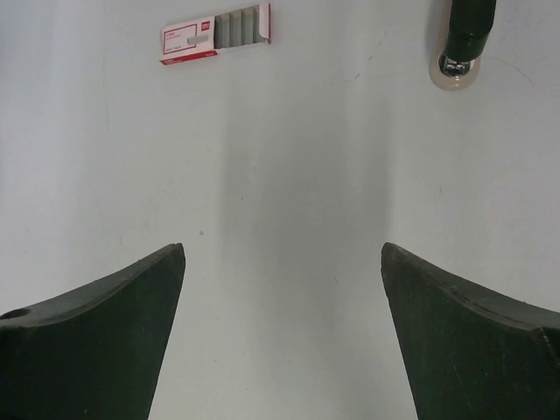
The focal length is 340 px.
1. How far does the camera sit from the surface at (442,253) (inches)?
10.8 inches or so.
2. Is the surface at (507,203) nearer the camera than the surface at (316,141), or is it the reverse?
The surface at (507,203) is nearer the lens.
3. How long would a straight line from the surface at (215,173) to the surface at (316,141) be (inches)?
I'd say 4.2 inches.
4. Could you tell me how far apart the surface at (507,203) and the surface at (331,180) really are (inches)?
It's about 5.5 inches.
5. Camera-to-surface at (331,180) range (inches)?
I'd say 12.2 inches.
